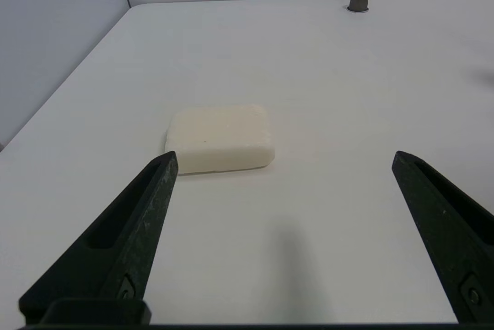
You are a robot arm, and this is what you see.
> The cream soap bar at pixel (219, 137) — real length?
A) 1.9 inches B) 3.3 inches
B
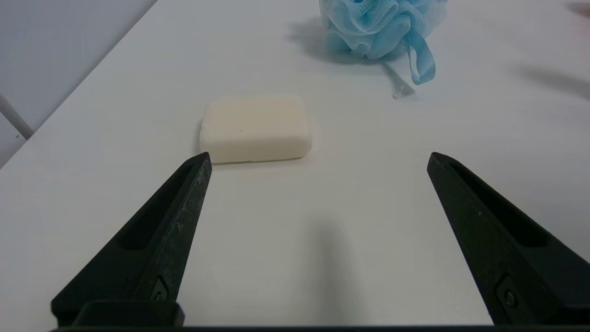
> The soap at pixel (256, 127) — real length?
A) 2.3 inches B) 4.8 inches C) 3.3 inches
C
